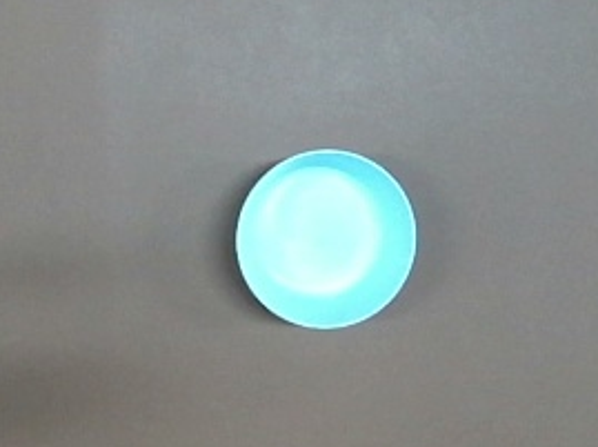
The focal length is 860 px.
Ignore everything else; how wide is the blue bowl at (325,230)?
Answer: ~12.1 cm
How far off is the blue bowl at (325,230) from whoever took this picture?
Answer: ~60.7 cm
